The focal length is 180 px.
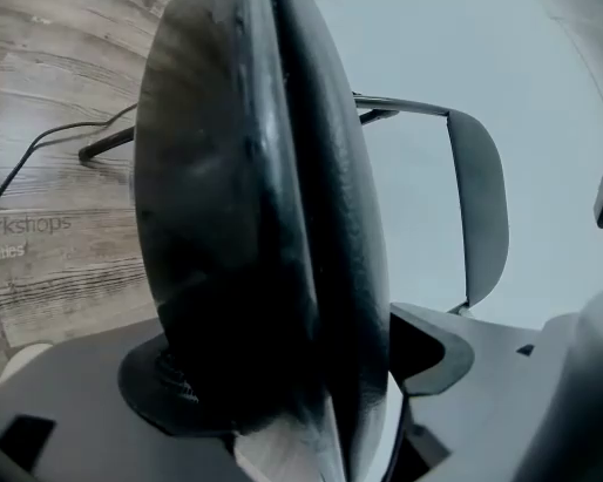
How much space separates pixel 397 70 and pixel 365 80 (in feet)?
0.519

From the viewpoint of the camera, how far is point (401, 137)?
0.590 metres

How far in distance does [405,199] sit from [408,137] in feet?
0.855

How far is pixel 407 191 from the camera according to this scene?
629 mm

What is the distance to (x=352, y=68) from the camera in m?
0.583

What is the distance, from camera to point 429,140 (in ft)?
1.778

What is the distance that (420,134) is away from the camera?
0.554 meters

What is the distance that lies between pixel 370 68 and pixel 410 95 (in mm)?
230

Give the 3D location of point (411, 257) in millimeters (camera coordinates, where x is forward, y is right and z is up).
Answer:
(670, 455, -77)

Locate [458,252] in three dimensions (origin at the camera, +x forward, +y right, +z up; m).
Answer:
(0.584, 0.637, -0.064)

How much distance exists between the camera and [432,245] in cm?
63.5

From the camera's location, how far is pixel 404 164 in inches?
24.05

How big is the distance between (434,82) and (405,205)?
59.0 centimetres

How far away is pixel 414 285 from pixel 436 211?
0.326 meters

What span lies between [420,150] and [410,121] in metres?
0.132

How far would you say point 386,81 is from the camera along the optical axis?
54.9 cm

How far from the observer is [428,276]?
2.138 feet

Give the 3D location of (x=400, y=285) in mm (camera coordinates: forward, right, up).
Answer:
(706, 427, -201)
